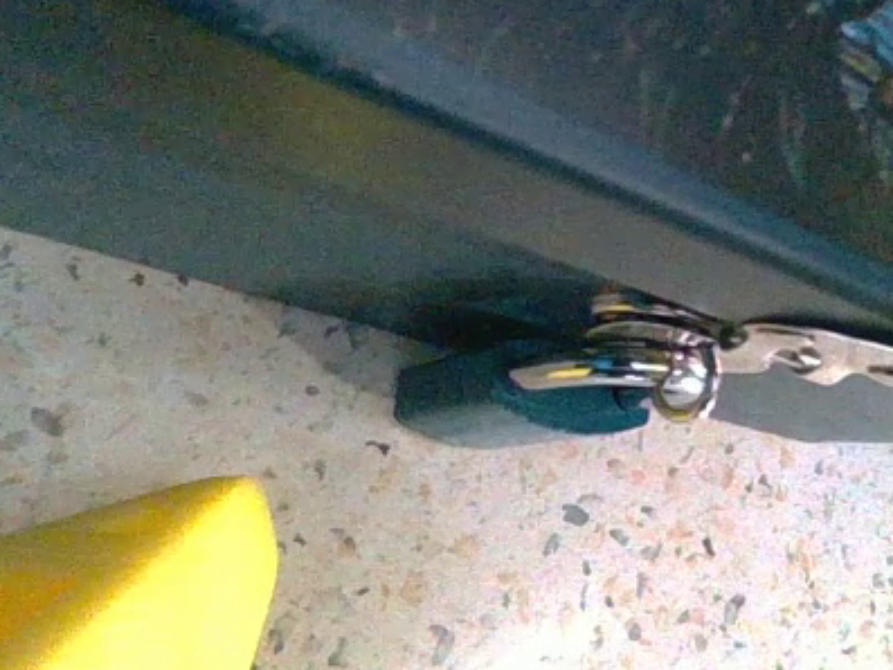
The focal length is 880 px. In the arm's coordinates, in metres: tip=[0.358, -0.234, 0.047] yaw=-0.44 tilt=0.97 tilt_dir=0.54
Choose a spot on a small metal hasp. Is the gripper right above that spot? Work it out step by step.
Small metal hasp: pixel (826, 360)
Where the gripper would land: (431, 512)
Error right in the image ≈ 0.006 m
Error up in the image ≈ 0.016 m
Image right, in the arm's axes = (cos(yaw), sin(yaw)) = (cos(-0.44), sin(-0.44)) = (0.905, -0.426)
Image up, in the arm's axes = (-sin(yaw), cos(yaw)) = (0.426, 0.905)
Move = error right × image right + error up × image up = 0.006 × (0.905, -0.426) + 0.016 × (0.426, 0.905) = (0.012, 0.012) m
Goal = tip + move = (0.358, -0.234) + (0.012, 0.012) = (0.370, -0.222) m
Distance to move = √(0.012² + 0.012²) = 0.017 m
Lined up (within 0.02 m)? 0.017 < 0.02, so yes
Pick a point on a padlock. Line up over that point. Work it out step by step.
Padlock: pixel (509, 394)
Where the gripper would land: (431, 512)
Error right in the image ≈ -0.005 m (measured parallel to the ground, though from here the point appears right of the landing spot)
Error up in the image ≈ 0.014 m
Image right, in the arm's axes = (cos(yaw), sin(yaw)) = (cos(-0.44), sin(-0.44)) = (0.905, -0.426)
Image up, in the arm's axes = (-sin(yaw), cos(yaw)) = (0.426, 0.905)
Move = error right × image right + error up × image up = -0.005 × (0.905, -0.426) + 0.014 × (0.426, 0.905) = (0.001, 0.015) m
Goal = tip + move = (0.358, -0.234) + (0.001, 0.015) = (0.359, -0.219) m
Distance to move = √(0.001² + 0.015²) = 0.015 m
Lined up to begin with (within 0.02 m)? 0.015 < 0.02, so yes
